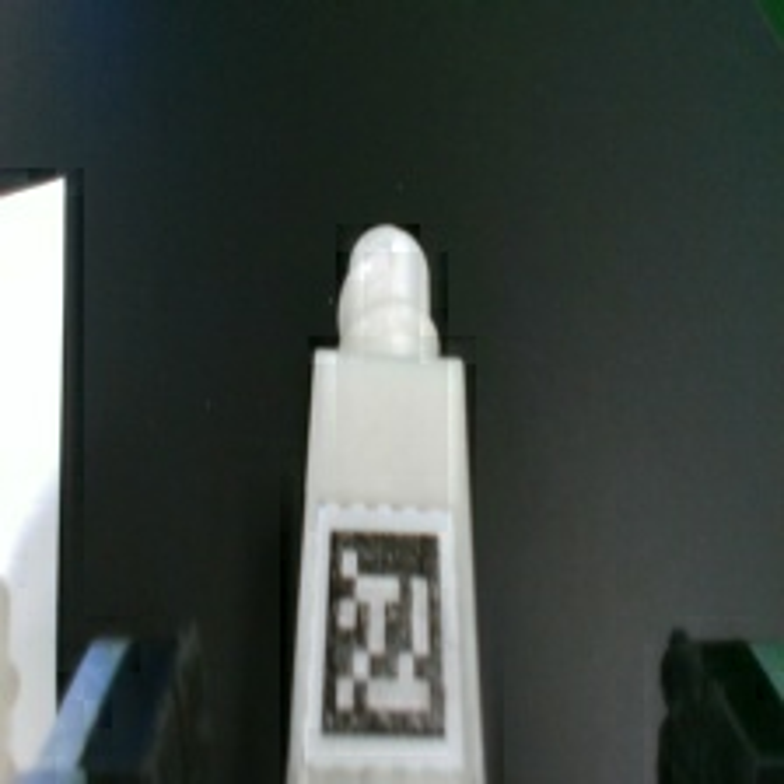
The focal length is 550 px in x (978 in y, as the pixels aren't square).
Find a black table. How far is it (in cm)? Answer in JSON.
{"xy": [596, 316], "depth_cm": 16.0}
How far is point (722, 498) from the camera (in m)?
0.142
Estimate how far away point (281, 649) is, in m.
0.123
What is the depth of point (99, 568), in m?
0.126
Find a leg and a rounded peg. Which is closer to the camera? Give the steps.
Leg: at (386, 526), depth ≈ 9.9 cm
Rounded peg: at (393, 274), depth ≈ 12.8 cm
Comparison: 9.9 < 12.8
Answer: leg
